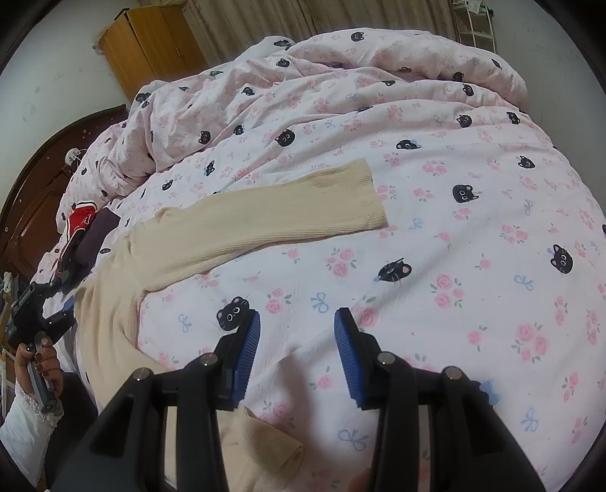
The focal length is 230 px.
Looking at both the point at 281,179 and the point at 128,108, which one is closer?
the point at 281,179

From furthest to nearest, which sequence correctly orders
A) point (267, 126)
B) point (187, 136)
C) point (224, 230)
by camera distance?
point (187, 136)
point (267, 126)
point (224, 230)

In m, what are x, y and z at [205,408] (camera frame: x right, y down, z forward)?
(-0.027, 0.046, 0.054)

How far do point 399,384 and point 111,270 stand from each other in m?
0.387

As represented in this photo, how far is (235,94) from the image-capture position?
1.301 feet

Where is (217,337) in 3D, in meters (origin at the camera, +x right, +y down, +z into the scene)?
(-0.065, 0.068, 0.174)

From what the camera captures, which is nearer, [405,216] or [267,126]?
[405,216]

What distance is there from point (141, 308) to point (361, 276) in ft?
0.762

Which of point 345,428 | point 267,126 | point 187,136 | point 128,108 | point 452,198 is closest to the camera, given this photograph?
point 345,428

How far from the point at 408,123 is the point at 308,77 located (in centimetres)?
19.7

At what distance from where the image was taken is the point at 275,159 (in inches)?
11.90

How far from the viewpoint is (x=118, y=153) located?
18.54 inches

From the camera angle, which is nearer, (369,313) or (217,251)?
(369,313)

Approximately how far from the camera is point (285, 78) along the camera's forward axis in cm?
38.4

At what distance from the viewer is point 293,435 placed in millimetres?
114

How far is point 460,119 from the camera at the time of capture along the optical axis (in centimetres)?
25.2

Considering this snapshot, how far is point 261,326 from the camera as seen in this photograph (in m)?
0.167

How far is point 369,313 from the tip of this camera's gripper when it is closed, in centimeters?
4.7

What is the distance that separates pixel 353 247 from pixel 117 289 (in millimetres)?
293

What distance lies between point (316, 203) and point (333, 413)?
0.196 m

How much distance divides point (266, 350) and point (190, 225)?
0.210 m

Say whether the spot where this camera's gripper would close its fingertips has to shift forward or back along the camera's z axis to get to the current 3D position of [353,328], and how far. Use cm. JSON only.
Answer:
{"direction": "back", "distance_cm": 2.9}

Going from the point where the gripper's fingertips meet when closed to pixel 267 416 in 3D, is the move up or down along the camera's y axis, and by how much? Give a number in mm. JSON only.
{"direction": "down", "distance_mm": 72}

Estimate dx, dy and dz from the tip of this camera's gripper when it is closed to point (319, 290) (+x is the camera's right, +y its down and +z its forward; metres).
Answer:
(0.015, -0.009, 0.047)

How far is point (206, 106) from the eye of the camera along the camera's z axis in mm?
382

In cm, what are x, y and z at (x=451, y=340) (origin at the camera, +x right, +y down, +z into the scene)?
(9.6, 5.4, 11.4)

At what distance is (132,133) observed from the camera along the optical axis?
0.433 meters
